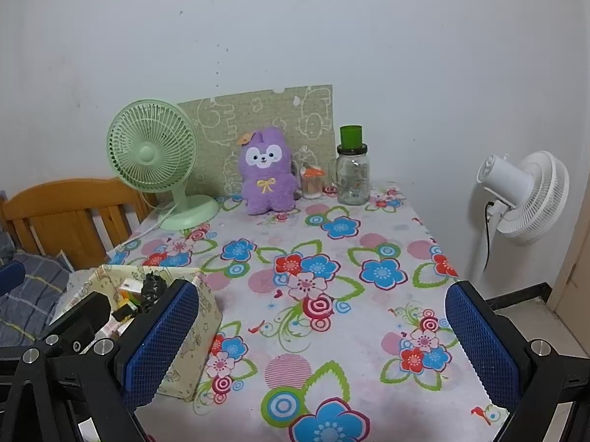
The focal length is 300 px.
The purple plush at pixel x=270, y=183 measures 124 millimetres across.
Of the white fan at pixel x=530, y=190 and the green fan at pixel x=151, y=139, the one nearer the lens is the green fan.
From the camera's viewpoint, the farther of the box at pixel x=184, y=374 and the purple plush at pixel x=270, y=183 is the purple plush.
